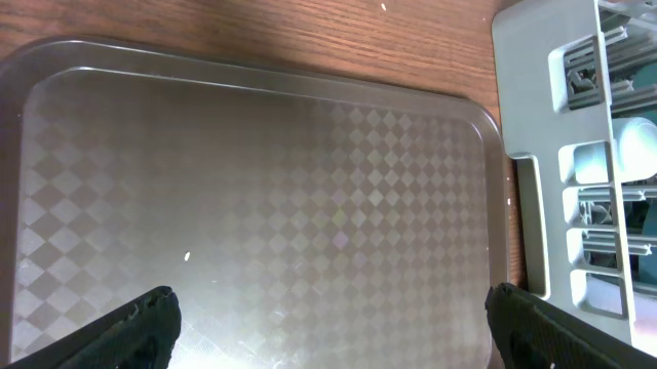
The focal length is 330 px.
3D distance between the spot at x=161, y=206 and the spot at x=225, y=228: 45 mm
viewer distance to the brown tray near x=307, y=185: 271 mm
3D distance between the spot at x=303, y=127 and the brown tray near x=307, y=185: 47 mm
d(the spot at x=377, y=203, the spot at x=425, y=229): 59 mm
the spot at x=225, y=228 distance to camera: 242 mm
sensor-to-spot at x=568, y=343 distance: 66 mm
